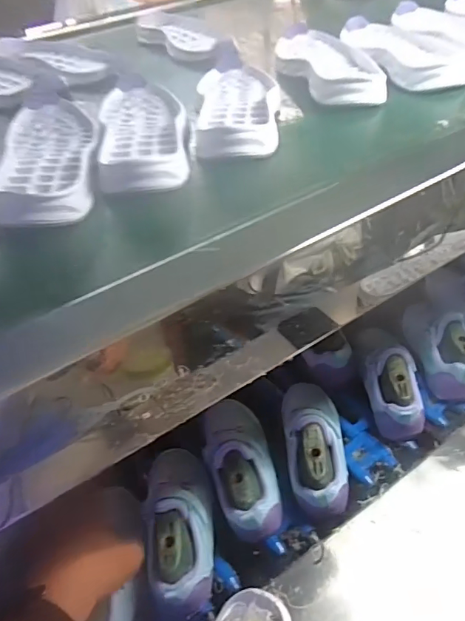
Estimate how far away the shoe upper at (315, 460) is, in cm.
58.9
